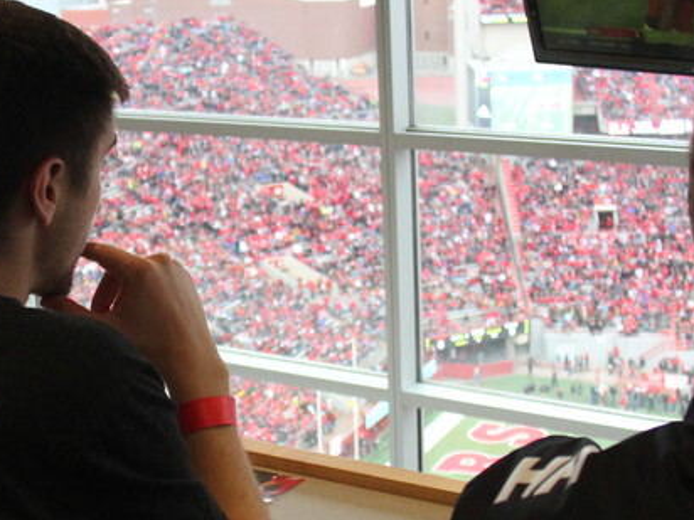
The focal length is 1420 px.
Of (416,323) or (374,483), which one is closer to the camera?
(374,483)

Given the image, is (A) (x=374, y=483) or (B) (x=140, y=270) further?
(A) (x=374, y=483)

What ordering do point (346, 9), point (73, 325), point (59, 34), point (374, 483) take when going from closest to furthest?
point (73, 325) < point (59, 34) < point (374, 483) < point (346, 9)

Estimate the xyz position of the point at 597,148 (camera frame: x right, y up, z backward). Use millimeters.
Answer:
(689, 305, -4043)

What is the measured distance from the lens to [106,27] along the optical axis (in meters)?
5.41

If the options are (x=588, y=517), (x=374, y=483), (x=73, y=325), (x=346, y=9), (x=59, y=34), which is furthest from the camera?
(x=346, y=9)

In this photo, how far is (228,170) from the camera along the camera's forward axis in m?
5.05

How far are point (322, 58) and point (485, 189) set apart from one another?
2.43 ft

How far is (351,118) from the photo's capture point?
4657 mm

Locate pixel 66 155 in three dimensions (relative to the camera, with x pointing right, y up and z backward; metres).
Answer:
(-0.27, 0.10, -1.35)

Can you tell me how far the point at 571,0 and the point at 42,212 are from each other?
65.8 inches

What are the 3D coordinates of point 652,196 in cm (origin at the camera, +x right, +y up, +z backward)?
(89, 18, -429)

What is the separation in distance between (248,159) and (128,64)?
0.71 meters

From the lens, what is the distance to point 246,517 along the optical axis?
1.39 metres

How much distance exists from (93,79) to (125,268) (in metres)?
0.22

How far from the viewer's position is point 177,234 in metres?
5.38

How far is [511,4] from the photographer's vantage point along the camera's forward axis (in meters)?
4.41

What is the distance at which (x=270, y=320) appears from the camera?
17.0 ft

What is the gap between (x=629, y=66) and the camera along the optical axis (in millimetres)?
2706

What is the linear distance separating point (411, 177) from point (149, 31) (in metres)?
1.34

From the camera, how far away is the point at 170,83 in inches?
204

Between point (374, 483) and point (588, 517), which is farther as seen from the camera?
point (374, 483)

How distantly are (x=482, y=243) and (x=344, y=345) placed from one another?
2.23 feet
